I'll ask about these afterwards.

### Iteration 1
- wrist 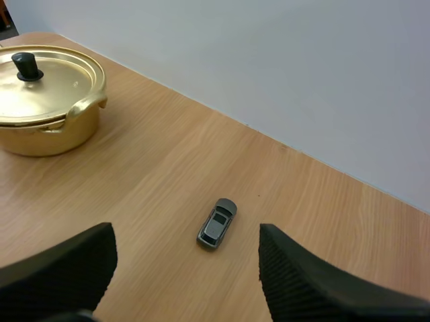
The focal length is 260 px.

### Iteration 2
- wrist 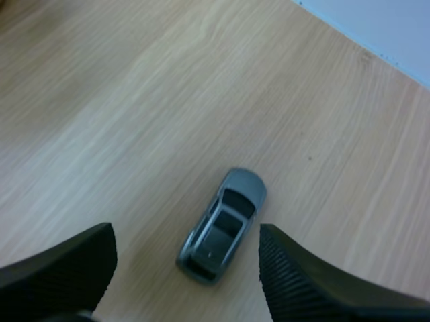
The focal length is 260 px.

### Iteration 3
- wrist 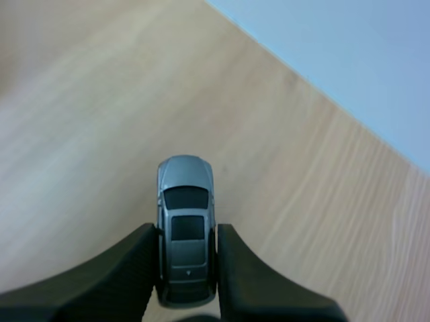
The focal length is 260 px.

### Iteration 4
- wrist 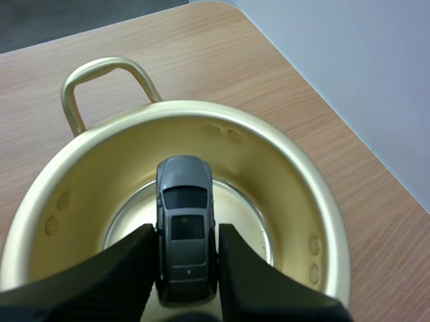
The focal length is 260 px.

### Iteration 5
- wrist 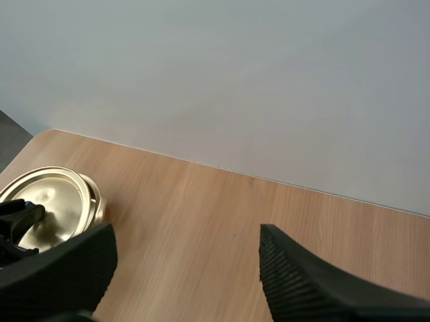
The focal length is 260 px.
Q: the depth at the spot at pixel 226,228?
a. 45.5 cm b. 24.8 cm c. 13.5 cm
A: a
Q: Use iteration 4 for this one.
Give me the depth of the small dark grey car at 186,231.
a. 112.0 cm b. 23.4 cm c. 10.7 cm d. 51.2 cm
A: c
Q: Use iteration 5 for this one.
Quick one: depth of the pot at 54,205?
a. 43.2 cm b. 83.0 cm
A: a
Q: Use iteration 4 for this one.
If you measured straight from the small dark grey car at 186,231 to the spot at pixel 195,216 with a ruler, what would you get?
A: 0.7 cm
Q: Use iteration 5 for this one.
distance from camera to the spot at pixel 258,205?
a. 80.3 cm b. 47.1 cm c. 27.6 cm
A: b
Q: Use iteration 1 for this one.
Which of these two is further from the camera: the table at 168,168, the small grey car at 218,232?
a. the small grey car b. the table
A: b
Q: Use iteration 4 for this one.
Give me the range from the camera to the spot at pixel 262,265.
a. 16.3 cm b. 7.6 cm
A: b
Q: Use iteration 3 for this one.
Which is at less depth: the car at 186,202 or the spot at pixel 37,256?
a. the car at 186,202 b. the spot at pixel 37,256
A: a
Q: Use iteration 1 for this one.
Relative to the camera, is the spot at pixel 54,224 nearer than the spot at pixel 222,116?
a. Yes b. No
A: a
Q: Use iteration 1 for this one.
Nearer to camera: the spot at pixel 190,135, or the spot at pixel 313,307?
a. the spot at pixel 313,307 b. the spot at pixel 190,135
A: a
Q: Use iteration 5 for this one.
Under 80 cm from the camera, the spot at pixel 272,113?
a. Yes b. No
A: a
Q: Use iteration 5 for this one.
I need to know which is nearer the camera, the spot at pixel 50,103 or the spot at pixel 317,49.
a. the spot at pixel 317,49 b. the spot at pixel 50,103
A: a
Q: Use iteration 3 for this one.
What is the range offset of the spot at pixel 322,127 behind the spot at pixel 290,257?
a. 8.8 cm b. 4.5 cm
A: b
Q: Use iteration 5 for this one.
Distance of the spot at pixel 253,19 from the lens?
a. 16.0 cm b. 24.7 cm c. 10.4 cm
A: b
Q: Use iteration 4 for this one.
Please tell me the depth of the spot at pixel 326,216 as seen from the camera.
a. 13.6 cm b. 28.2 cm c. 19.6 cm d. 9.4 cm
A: a
